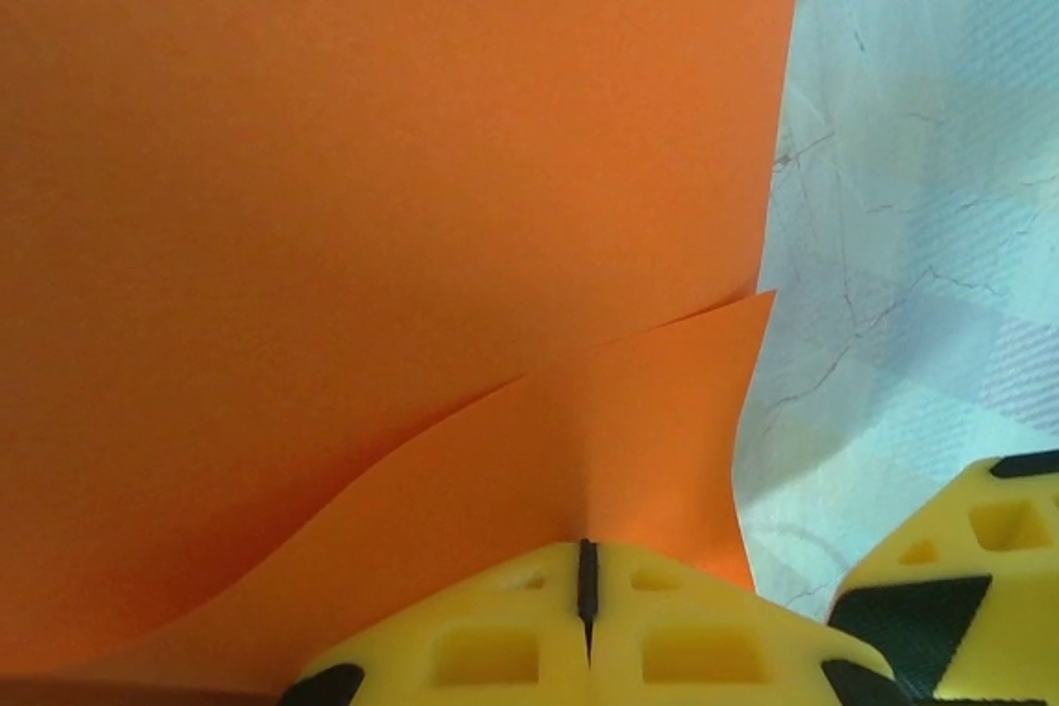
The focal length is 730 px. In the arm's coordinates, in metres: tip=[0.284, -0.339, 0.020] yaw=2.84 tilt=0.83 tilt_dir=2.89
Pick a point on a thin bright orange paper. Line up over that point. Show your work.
Thin bright orange paper: pixel (376, 138)
Where the gripper would land: (572, 572)
Error right in the image ~ -0.023 m
Error up in the image ~ 0.059 m
Image right, in the arm's axes = (cos(yaw), sin(yaw)) = (cos(2.84), sin(2.84)) = (-0.955, 0.297)
Image up, in the arm's axes = (-sin(yaw), cos(yaw)) = (-0.297, -0.955)
Move = error right * image right + error up * image up = -0.023 * (-0.955, 0.297) + 0.059 * (-0.297, -0.955) = (0.004, -0.063) m
Target = tip + move = (0.284, -0.339) + (0.004, -0.063) = (0.288, -0.402) m
Length of the move = sqrt(0.004**2 + (-0.063)**2) = 0.063 m
Lined up already (within 0.02 m)? 0.063 >= 0.02, so no
